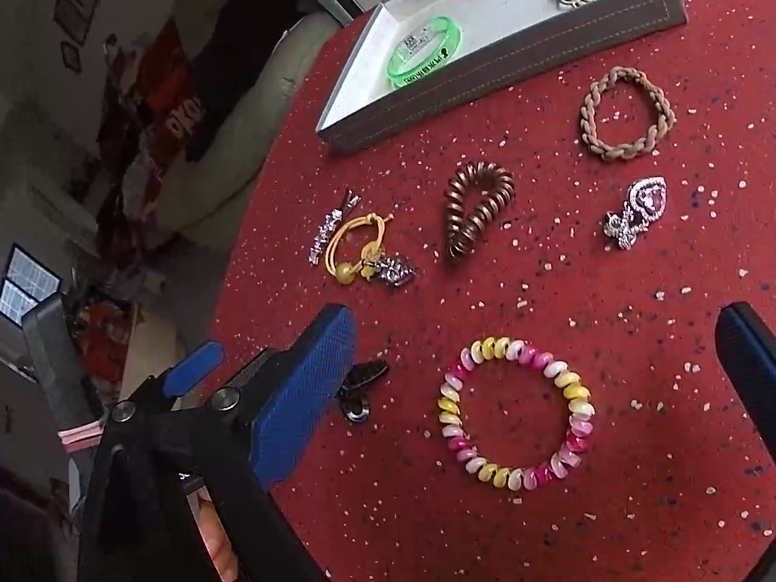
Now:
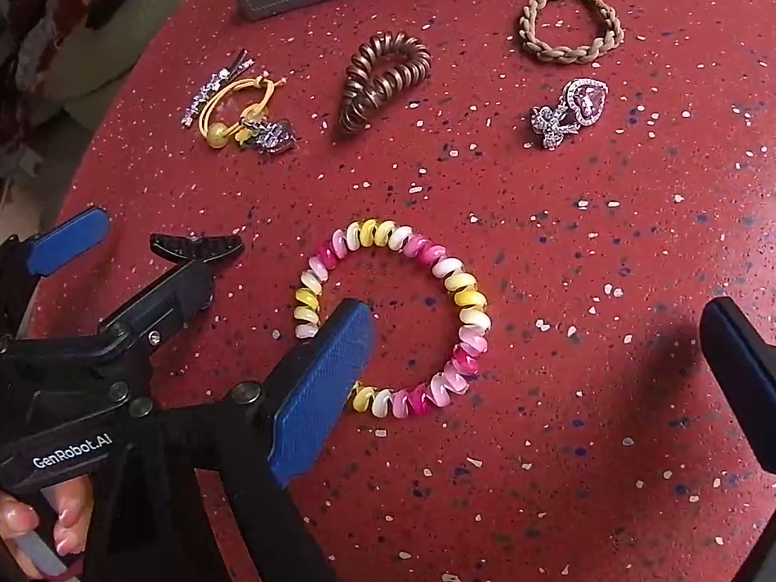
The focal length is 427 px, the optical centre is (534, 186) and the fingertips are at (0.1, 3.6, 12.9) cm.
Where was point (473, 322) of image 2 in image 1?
[579, 411]
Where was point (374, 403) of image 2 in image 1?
[510, 480]
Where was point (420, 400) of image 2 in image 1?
[544, 474]
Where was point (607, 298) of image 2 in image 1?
[687, 375]
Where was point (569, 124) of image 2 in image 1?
[638, 223]
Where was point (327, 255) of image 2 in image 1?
[458, 369]
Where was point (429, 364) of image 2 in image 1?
[549, 446]
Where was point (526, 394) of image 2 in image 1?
[627, 460]
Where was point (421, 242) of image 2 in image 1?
[532, 351]
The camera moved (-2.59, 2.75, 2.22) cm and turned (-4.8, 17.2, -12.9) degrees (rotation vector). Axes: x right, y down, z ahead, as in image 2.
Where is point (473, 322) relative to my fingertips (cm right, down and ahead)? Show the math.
In image 1: (579, 411)
Lens distortion: large, but it has little effect on this depth
Without the rotation = (579, 411) rotated by (4.8, -17.2, 12.9) degrees = (404, 363)
Disparity in x = 404 − 473 = -69 px
Pixels from centre = 404 − 534 = -130 px
Depth = (focal length × move right − pixels from centre × move ahead) / disparity = (427 × (-2.59) − (-130) × 2.22) / (-69) = (-1105.93 − (-288.6)) / (-69) = -817.33 / (-69) = 11.8 cm
Right of the camera ≈ -1.8 cm
Down from the camera ≈ 4.0 cm
From the fingertips = (right, down, depth) − fingertips = (-1.8, 4.0, 11.8) − (0.1, 3.6, 12.9) = (-1.9, 0.4, -1.1) cm
Between the fingers? yes
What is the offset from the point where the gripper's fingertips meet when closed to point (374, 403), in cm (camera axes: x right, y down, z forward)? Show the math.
In image 1: (510, 480)
Lens distortion: large, but it has little effect on this depth
Without the rotation = (510, 480) rotated by (4.8, -17.2, 12.9) degrees = (315, 425)
Disparity in x = 315 − 374 = -59 px
Pixels from centre = 315 − 534 = -219 px
Depth = (focal length × move right − pixels from centre × move ahead) / disparity = (427 × (-2.59) − (-219) × 2.22) / (-59) = (-1105.93 − (-486.18)) / (-59) = -619.75 / (-59) = 10.5 cm
Right of the camera ≈ -4.7 cm
Down from the camera ≈ 6.2 cm
From the fingertips = (right, down, depth) − fingertips = (-4.7, 6.2, 10.5) − (0.1, 3.6, 12.9) = (-4.8, 2.6, -2.4) cm
Between the fingers? no
